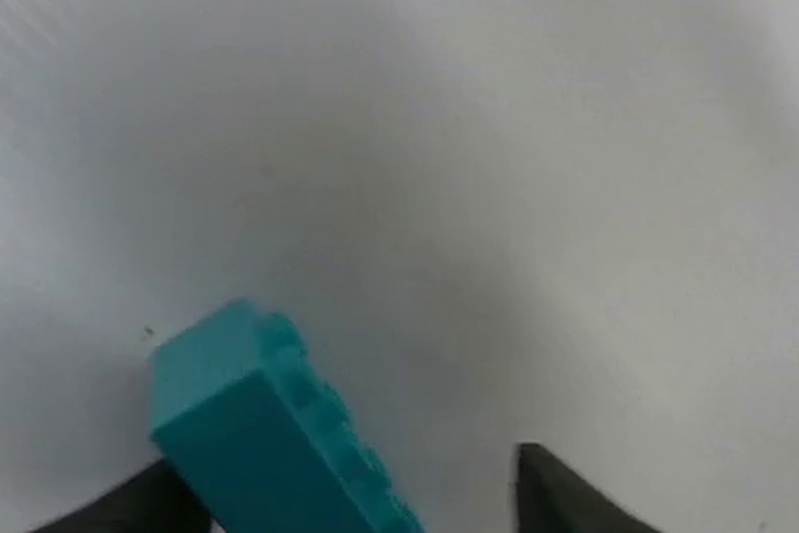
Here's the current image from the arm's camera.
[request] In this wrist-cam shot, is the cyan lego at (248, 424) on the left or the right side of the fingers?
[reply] Left.
